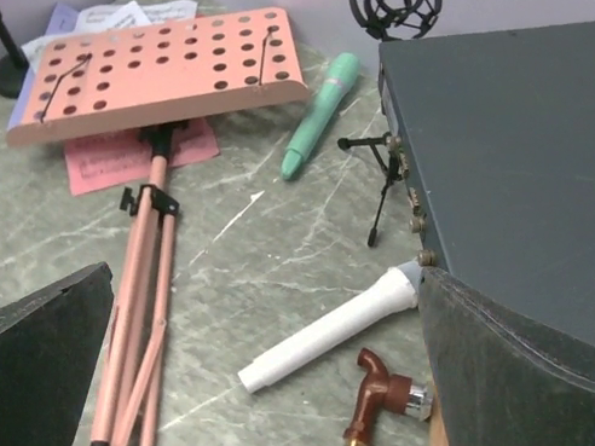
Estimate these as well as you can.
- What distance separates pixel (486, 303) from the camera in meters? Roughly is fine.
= 0.11
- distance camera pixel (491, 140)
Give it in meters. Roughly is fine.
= 0.33
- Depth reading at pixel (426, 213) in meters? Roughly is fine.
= 0.31
